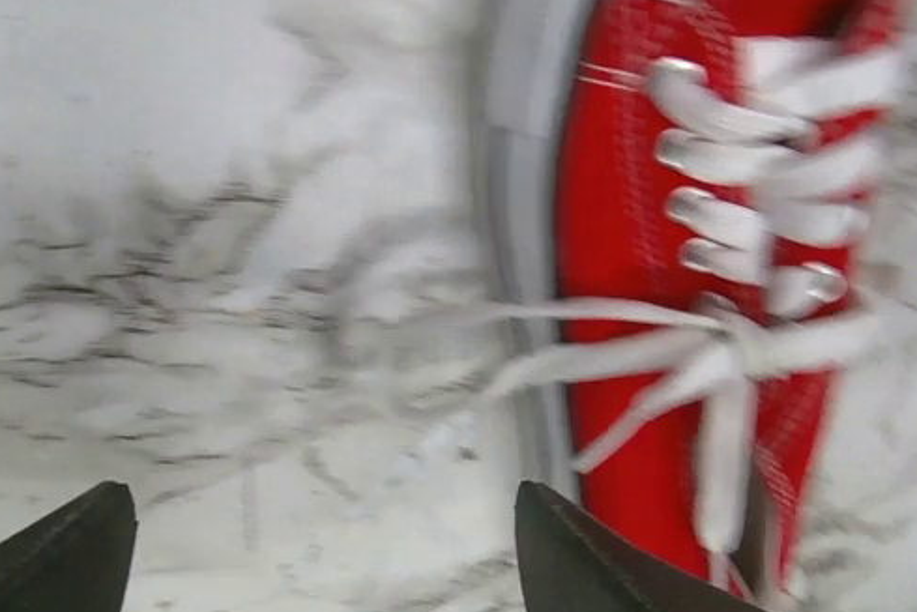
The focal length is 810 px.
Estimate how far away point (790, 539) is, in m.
0.229
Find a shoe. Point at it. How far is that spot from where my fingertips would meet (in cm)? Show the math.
Where the fingertips would meet: at (322, 498), depth ≈ 14.9 cm
Shoe: at (698, 62), depth ≈ 15.9 cm
Forward = object depth - fingertip depth = 15.9 - 14.9 = 1.0 cm
Right of the fingertips ≈ 7.4 cm
Down from the fingertips ≈ -8.4 cm
Straight-line distance = √(forward² + right² + down²) = √(1.0² + 7.4² + (-8.4)²) = 11.2 cm
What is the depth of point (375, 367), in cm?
21.2
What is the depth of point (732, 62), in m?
0.160
